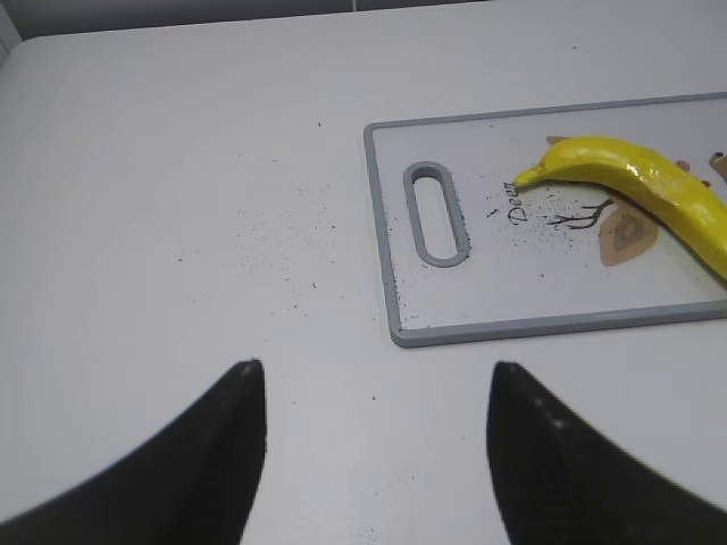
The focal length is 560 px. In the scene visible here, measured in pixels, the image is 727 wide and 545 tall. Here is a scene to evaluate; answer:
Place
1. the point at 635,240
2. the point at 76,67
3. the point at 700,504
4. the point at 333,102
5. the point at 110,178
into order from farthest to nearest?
the point at 76,67 → the point at 333,102 → the point at 110,178 → the point at 635,240 → the point at 700,504

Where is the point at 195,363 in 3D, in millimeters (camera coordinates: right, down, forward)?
(-114, 72, 372)

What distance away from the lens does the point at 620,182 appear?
0.432m

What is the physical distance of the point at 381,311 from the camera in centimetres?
39.4

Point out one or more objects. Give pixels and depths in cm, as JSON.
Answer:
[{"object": "banana", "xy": [636, 182], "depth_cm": 42.2}, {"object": "board", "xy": [392, 295], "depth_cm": 39.4}]

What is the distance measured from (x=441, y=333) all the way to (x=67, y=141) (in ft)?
1.270

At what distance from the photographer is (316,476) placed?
32.6cm

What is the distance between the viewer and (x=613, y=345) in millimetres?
373

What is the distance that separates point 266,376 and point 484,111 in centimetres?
31.9

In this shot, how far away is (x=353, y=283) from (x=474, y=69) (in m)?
0.285

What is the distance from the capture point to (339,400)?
1.162 feet

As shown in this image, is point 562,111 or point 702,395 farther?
point 562,111

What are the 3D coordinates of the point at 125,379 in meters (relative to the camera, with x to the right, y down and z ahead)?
(-0.158, 0.081, 0.367)

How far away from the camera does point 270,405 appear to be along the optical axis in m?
0.353

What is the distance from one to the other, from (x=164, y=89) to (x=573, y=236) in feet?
1.353

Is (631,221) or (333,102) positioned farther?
(333,102)

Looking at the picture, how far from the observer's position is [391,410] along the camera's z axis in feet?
1.145

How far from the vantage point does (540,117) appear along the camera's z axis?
1.674ft
